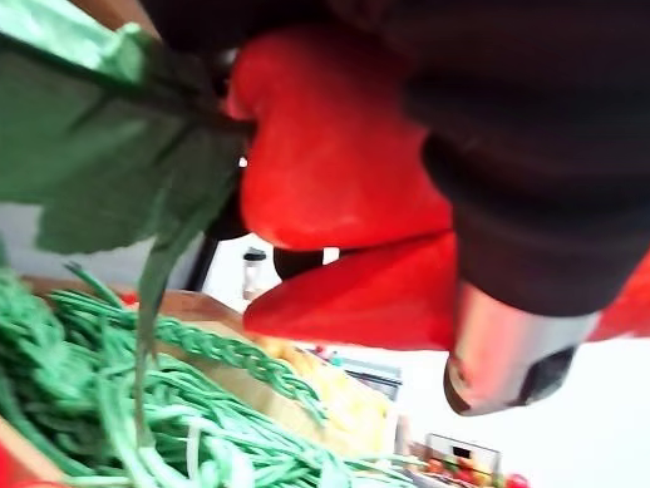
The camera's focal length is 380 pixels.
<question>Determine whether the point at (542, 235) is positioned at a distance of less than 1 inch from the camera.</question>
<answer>no</answer>
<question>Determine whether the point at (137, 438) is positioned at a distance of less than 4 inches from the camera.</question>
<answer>no</answer>
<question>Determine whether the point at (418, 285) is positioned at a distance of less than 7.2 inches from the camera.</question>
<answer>yes</answer>
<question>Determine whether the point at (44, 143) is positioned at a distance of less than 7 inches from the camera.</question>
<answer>yes</answer>
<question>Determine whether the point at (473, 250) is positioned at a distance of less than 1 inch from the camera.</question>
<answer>no</answer>
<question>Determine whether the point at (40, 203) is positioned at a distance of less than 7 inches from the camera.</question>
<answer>yes</answer>
